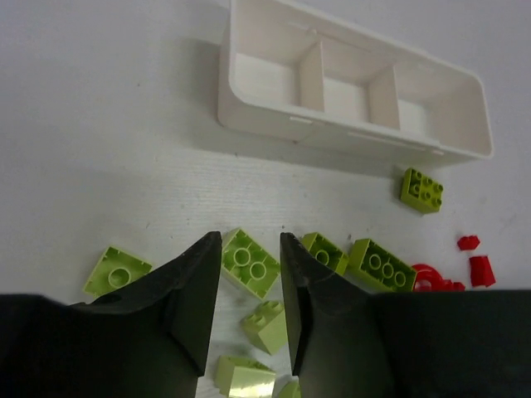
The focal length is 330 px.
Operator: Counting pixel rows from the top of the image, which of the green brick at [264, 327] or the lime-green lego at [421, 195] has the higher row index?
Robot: the green brick
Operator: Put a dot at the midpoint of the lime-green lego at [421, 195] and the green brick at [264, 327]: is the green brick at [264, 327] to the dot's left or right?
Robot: left
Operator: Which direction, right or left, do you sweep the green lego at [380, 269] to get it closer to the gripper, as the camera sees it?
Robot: left
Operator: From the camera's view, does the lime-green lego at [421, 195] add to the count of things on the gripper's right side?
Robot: yes
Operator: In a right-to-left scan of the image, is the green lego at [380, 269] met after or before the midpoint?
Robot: before
